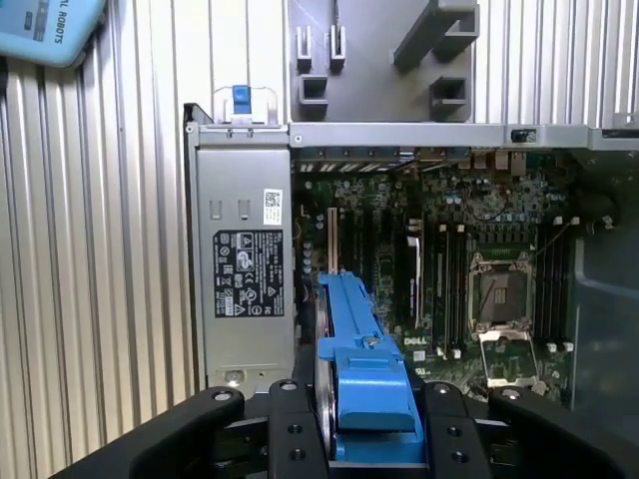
What's the depth to the motherboard at pixel 478,289 (centimetres)? Roughly is fine.

Around 45 cm.

i need the depth for the blue bracket at pixel 365,368
Give it in centimetres. Roughly is fine.

It's roughly 11 cm from the lens.

For this image, determine the depth of point 179,289. Give it in centimetres. Roughly is fine.

The camera is 45 cm from point 179,289.

please estimate depth for point 111,261
Give it in centimetres. Roughly is fine.

About 44 cm.

So how far is the motherboard at pixel 478,289 from point 188,170 (centimetres)? Roughly is fine.

Roughly 34 cm in a straight line.

